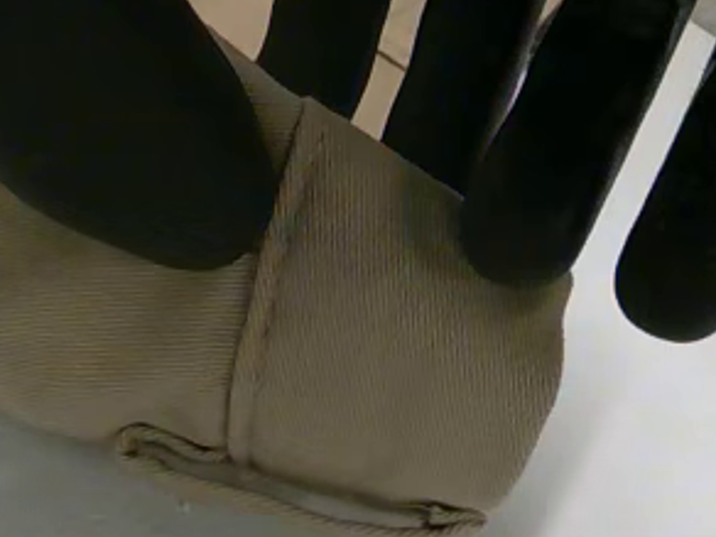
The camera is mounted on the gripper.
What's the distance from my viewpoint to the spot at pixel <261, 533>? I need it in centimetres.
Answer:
Approx. 15.9cm
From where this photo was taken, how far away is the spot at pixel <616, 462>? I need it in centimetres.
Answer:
Approx. 21.7cm
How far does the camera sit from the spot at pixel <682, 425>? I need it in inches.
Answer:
Approx. 9.4in
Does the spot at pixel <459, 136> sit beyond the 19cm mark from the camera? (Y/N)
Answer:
N
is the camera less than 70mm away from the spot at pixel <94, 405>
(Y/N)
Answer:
N
